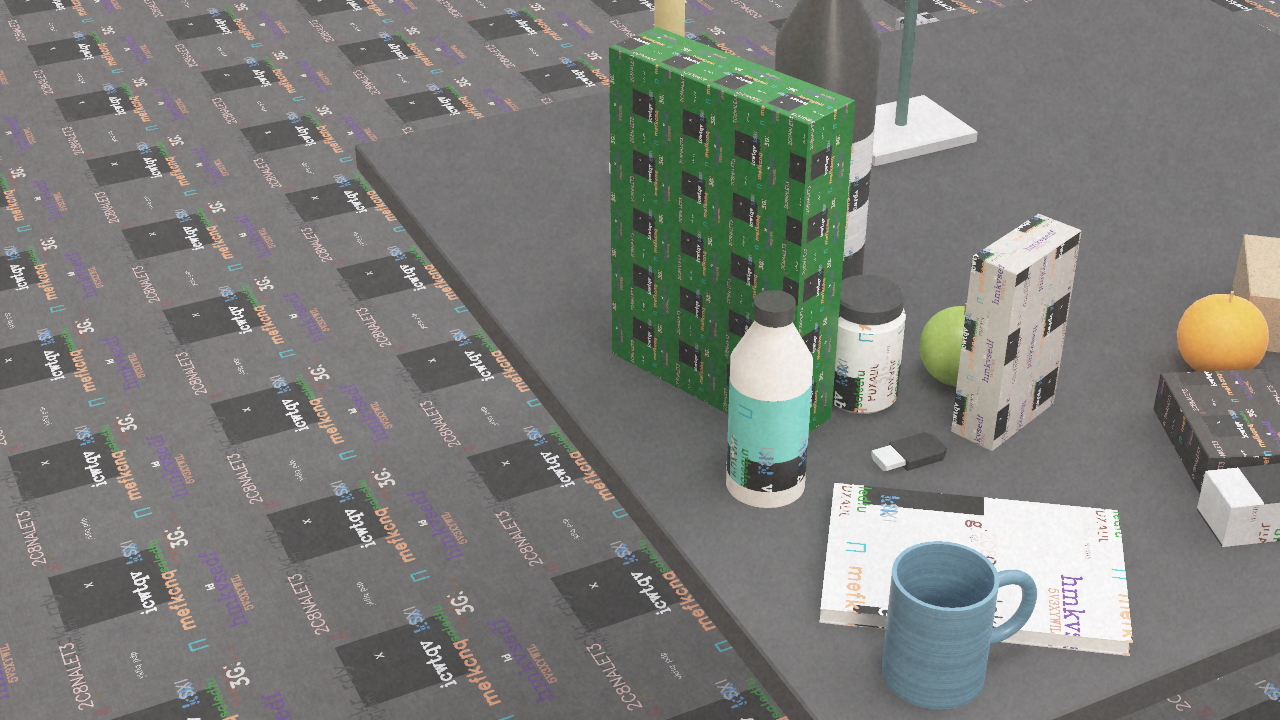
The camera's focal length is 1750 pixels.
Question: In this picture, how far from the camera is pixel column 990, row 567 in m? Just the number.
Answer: 1.13

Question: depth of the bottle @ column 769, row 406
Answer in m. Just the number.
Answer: 1.26

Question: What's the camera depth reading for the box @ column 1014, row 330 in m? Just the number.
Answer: 1.32

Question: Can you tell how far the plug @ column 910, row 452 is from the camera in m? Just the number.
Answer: 1.36

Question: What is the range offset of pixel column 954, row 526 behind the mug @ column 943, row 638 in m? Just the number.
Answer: 0.17

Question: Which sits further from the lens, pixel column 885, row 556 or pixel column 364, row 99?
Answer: pixel column 364, row 99

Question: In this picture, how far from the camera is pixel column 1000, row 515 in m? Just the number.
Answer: 1.29

